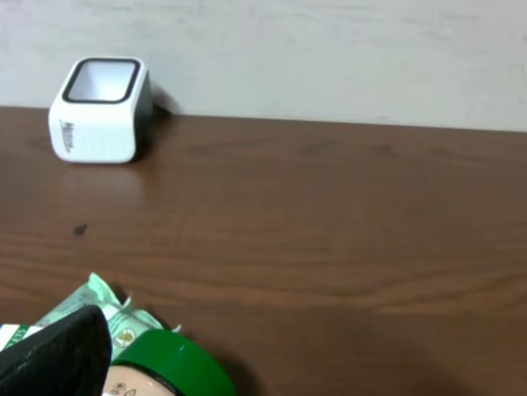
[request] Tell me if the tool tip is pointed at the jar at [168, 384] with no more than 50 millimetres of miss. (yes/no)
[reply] no
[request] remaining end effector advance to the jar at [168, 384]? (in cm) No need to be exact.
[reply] 7 centimetres
